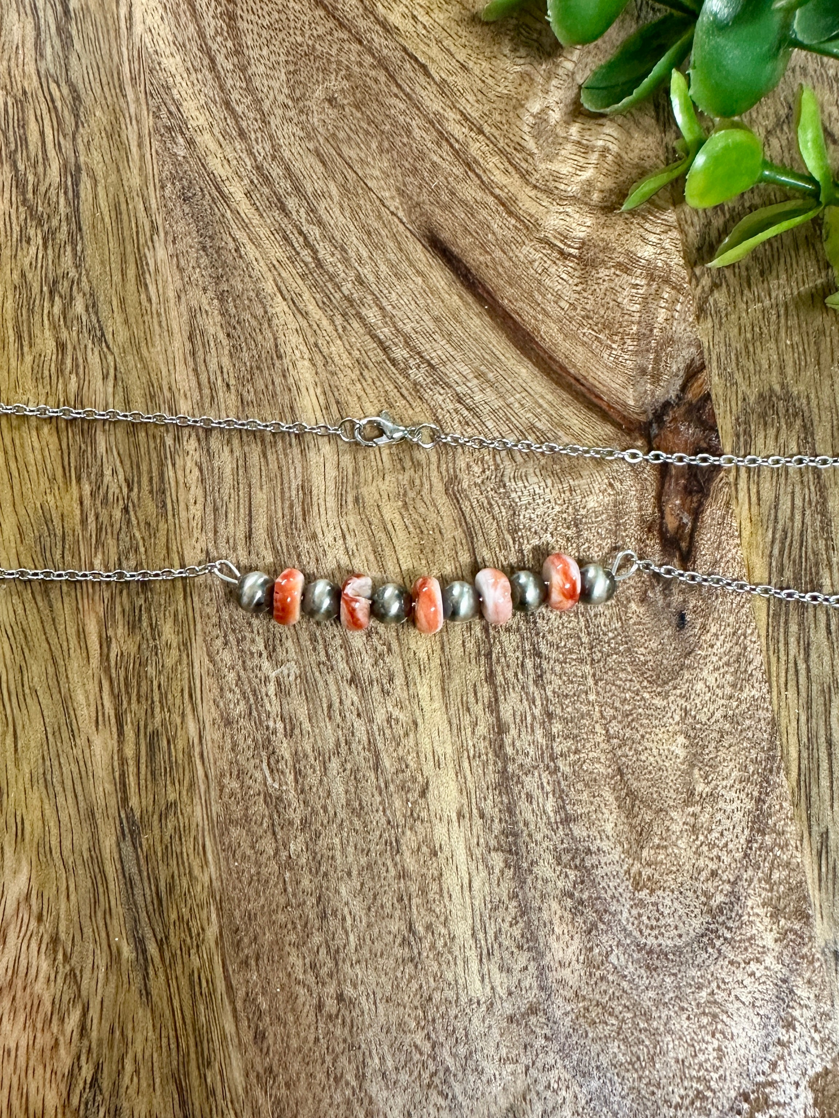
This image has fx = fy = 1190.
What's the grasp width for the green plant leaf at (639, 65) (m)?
0.007m.
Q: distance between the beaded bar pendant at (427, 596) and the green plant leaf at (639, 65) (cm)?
7.0cm.
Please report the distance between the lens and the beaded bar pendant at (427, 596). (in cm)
13.9cm.
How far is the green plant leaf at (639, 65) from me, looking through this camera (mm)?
146mm.
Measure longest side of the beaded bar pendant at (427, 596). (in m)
0.044m.
